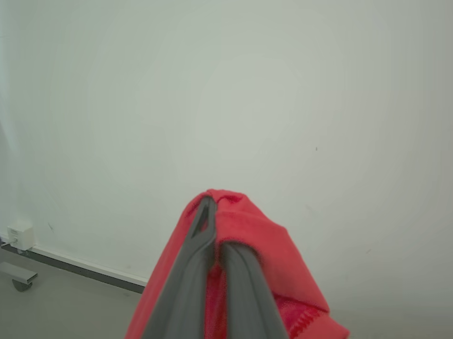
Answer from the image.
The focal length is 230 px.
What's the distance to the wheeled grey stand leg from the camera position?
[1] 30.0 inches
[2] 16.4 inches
1
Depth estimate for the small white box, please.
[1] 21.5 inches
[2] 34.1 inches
2
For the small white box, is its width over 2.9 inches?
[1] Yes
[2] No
1
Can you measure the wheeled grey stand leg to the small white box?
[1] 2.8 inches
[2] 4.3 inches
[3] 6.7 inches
3
